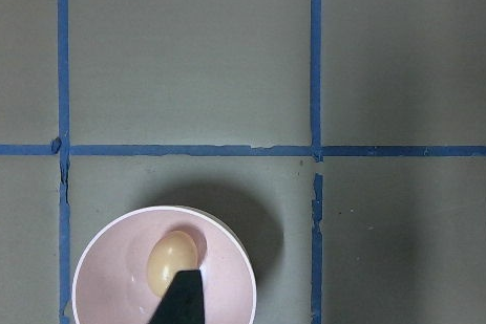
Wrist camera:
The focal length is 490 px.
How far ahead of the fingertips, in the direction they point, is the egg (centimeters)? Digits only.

26.3

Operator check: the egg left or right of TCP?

left

